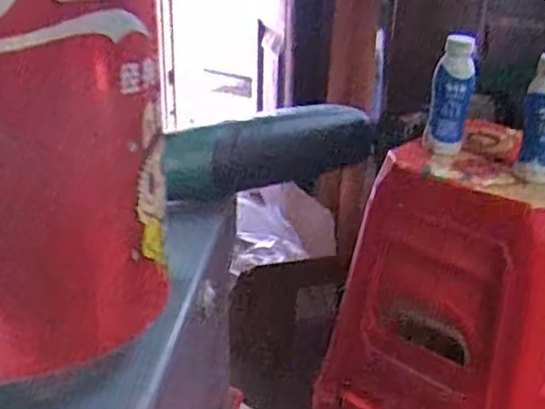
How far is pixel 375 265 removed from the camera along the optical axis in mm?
1134

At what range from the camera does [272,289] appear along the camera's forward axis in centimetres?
142.5

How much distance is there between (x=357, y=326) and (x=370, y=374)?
80mm

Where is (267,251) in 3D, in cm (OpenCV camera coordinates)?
(-1.3, 11.5, 165.2)

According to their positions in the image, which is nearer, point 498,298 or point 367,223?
point 498,298

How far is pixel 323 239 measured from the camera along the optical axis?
5.312 feet

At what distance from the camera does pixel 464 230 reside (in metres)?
0.962

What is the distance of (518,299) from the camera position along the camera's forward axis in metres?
0.984

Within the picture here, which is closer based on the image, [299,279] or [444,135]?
[444,135]

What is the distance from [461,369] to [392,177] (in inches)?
12.33

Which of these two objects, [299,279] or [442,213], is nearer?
[442,213]

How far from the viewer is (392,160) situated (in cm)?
102.6

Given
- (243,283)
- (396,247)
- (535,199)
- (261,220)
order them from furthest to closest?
(261,220) → (243,283) → (396,247) → (535,199)

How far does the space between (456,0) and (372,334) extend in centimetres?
100.6

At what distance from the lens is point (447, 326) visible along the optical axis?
101.9cm

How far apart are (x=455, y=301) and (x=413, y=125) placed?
564mm

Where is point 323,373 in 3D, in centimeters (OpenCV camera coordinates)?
(8.9, 29.5, 118.2)

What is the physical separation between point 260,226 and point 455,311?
76.7 centimetres

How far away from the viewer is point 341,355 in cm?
115.7

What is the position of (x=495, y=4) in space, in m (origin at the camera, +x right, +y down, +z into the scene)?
(0.581, -0.520, 1.767)

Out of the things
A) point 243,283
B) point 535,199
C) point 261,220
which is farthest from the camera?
point 261,220

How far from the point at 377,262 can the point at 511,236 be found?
0.259 m

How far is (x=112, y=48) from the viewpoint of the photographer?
0.369 feet
